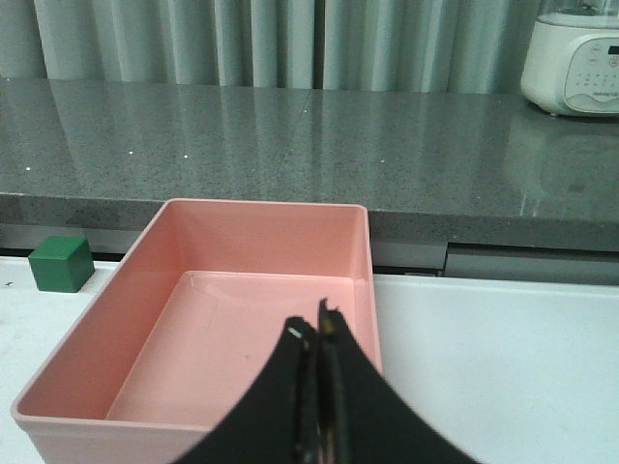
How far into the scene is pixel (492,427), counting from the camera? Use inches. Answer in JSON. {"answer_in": 16.4}
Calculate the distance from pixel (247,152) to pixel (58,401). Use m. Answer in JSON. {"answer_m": 0.462}
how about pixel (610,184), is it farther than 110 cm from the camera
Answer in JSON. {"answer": false}
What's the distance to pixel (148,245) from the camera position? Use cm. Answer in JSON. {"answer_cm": 50.4}
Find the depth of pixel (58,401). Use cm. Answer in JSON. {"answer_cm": 35.0}
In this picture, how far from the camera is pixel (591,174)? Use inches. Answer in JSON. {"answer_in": 26.5}
